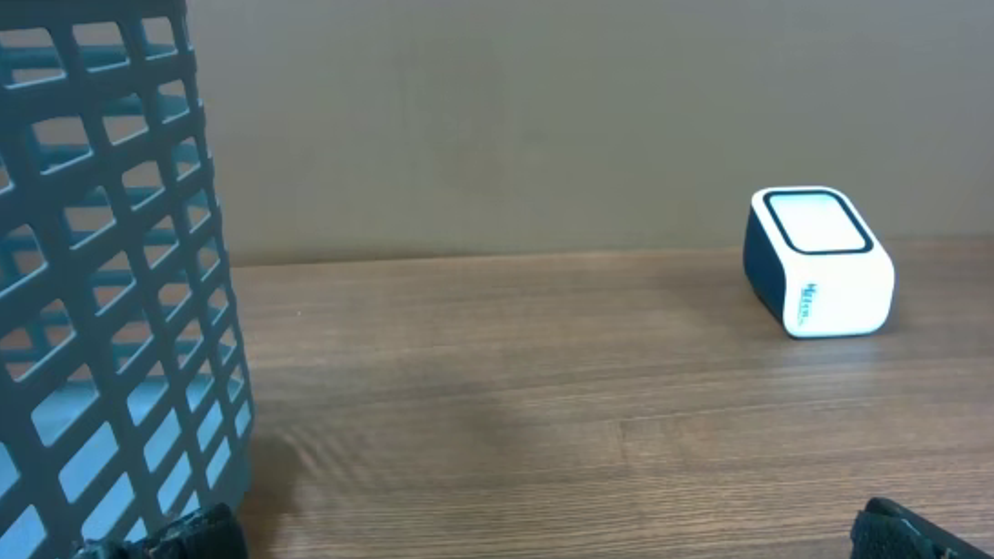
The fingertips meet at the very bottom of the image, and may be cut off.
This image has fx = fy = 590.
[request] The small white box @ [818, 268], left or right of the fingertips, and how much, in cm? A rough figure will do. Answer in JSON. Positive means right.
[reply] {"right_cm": 20}
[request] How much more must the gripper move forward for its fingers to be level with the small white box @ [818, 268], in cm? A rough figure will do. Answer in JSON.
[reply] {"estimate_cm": 35}
